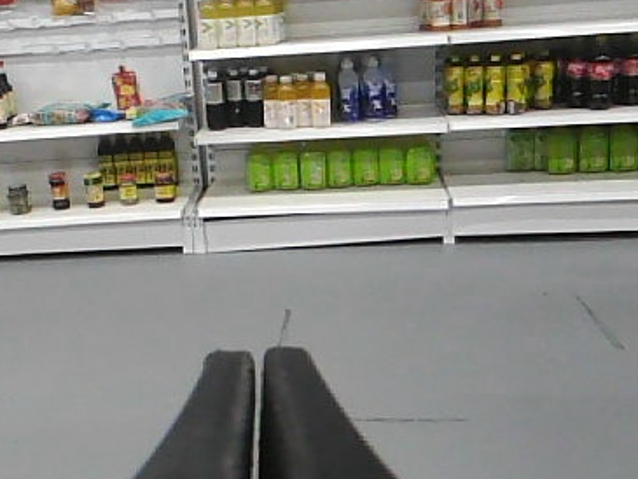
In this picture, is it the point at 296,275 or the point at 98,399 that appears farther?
the point at 296,275

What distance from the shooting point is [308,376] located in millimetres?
105

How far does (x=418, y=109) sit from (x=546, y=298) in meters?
0.965

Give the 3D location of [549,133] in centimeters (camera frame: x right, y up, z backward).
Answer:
(81.5, 37.8, -313.2)

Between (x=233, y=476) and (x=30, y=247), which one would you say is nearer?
(x=233, y=476)

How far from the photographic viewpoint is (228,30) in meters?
2.886

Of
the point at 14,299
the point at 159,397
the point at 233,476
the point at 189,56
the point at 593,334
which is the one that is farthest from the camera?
the point at 189,56

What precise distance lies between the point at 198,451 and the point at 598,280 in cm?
268.8

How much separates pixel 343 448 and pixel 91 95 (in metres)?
3.341

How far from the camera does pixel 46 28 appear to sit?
316.2 cm

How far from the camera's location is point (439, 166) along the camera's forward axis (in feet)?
10.805

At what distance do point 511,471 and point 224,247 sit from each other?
5.012 ft

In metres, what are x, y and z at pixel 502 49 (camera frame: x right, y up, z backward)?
(0.644, 0.670, -3.077)

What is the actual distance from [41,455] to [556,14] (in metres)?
2.303

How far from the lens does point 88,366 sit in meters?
2.232

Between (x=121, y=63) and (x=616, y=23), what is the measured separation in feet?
5.743

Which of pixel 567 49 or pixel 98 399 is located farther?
pixel 567 49

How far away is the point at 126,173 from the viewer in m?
3.157

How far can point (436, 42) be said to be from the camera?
289.2 centimetres

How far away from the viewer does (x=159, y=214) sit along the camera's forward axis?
301.5 centimetres

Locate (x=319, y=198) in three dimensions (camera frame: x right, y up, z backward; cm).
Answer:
(0.0, 14.6, -308.2)

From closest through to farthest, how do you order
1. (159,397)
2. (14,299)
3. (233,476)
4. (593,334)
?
(233,476) → (159,397) → (593,334) → (14,299)

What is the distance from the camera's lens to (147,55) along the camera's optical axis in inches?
126.18
